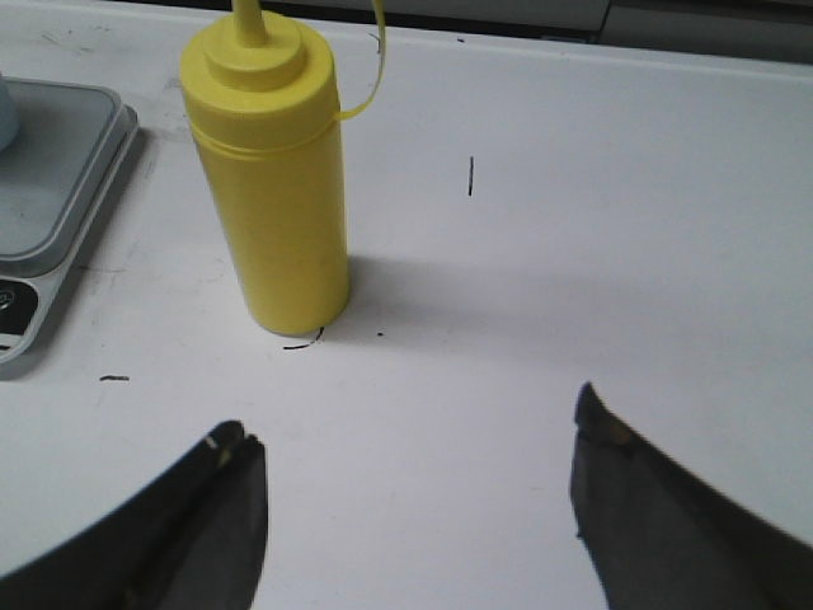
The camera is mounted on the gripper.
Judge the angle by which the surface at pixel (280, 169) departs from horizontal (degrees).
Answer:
87 deg.
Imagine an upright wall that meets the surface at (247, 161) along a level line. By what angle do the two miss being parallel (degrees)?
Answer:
5 deg.
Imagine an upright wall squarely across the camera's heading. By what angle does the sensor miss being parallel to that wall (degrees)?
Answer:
57 deg.
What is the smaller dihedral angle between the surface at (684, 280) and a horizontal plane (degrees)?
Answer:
0 deg.
